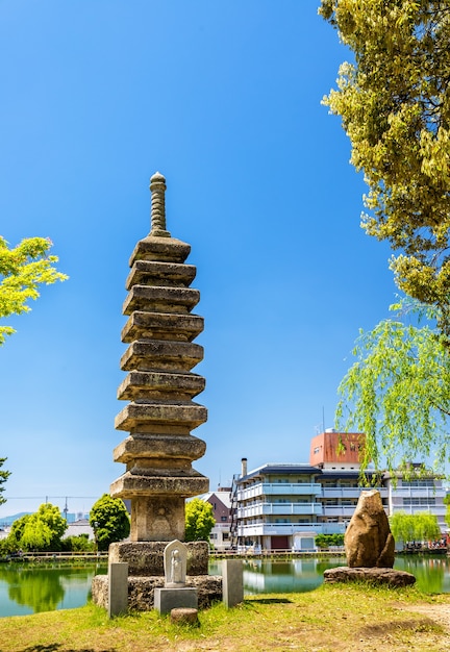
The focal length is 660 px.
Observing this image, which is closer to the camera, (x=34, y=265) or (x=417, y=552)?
(x=34, y=265)

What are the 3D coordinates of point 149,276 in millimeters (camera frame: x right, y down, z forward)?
(-1879, -1231, 16484)

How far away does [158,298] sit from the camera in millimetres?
16109

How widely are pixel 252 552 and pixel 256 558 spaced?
5.20 m

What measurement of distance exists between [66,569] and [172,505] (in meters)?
34.9

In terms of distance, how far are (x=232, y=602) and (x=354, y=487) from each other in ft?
209

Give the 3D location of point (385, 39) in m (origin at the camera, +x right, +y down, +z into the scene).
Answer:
(2.56, -4.57, 10.55)

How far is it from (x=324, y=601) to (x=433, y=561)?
127 feet

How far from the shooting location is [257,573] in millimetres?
38031

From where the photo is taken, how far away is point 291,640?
433 inches

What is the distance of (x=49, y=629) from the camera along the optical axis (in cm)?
1236

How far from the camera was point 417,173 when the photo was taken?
427 inches

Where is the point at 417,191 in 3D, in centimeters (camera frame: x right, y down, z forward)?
(340, -239, 1173)

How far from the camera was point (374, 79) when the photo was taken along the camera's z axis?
11234 mm

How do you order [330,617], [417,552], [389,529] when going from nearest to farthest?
[330,617]
[389,529]
[417,552]

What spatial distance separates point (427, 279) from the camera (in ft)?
45.5

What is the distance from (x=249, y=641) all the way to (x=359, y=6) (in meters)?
10.5

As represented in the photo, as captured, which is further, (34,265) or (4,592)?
(4,592)

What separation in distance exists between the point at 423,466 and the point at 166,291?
469 inches

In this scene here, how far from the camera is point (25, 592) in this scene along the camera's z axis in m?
25.7

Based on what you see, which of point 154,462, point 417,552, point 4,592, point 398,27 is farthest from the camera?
point 417,552

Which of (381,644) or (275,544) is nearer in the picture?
(381,644)

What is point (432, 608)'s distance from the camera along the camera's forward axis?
14.3 meters
